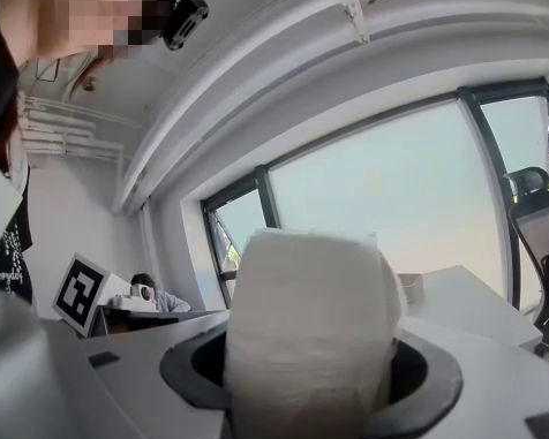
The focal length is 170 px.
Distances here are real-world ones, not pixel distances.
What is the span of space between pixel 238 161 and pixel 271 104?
1.574ft

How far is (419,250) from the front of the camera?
0.900m

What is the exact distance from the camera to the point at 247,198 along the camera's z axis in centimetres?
173.6

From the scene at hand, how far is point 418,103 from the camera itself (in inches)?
30.87

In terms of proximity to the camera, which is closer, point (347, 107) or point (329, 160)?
point (347, 107)

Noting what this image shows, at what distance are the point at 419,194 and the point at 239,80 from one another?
1.288 meters

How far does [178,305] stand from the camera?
1.312 meters

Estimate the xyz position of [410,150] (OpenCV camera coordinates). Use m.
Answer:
(0.881, -0.486, 0.909)

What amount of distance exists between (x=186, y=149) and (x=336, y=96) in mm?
1112

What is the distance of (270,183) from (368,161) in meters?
0.807

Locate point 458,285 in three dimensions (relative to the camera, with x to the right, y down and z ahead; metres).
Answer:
(0.662, 0.240, 0.395)

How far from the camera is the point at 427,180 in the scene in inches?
33.74

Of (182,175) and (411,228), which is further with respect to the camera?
(182,175)

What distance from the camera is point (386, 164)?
100.7cm

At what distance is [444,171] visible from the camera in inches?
30.84

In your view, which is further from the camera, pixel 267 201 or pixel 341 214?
pixel 267 201

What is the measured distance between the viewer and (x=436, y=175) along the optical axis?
0.819 metres

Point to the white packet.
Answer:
[305, 357]
